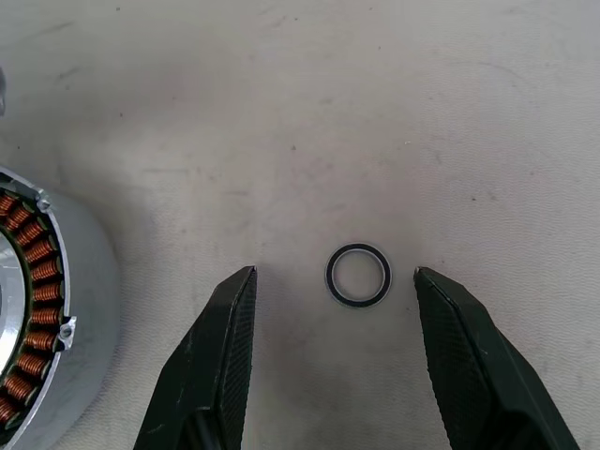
What depth does the camera see the surface at 72,299 at? In meters, please. Digits only.
0.09
How far away from the viewer does the surface at 463,244 sit? In meters, please. Digits only.
0.11
Estimate, in the real 3D scene, the distance from the surface at 72,299 to the surface at 303,76. In meters, please. Digits only.
0.10
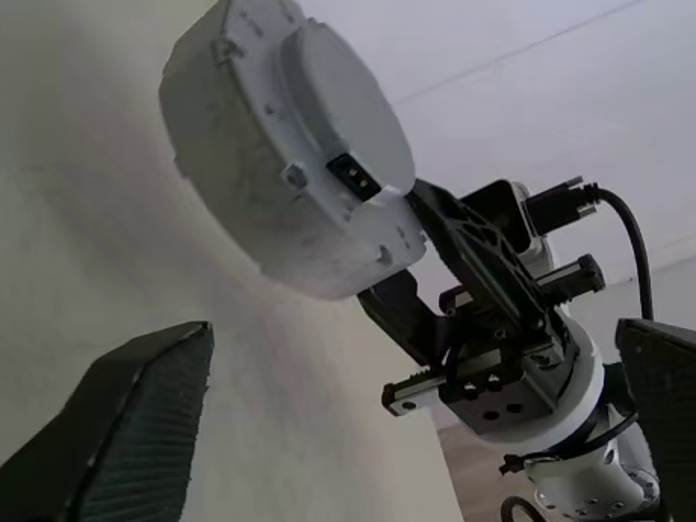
What depth does the camera see the surface at 182,427 at? In meters, please. Digits only.
0.09
How far away from the viewer does the surface at 93,146 sit? In meters, please. Digits only.
0.21
Estimate, in the real 3D scene, the distance from the surface at 648,512 to the surface at 182,427. In meters, please. Digits only.
0.27
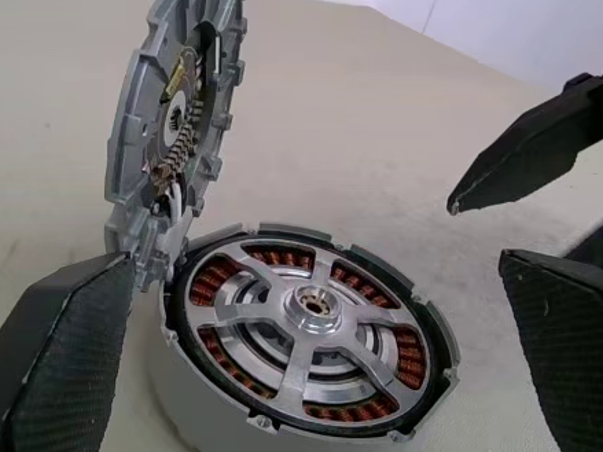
What depth does the camera see the surface at 70,287 at? In meters, please. Digits only.
0.07
How far away from the viewer does the surface at 583,287 sit? In meters, please. Digits only.
0.08
Estimate, in the real 3D scene, the distance from the surface at 227,432 to the surface at 578,278. In meters, please. Digits only.
0.09
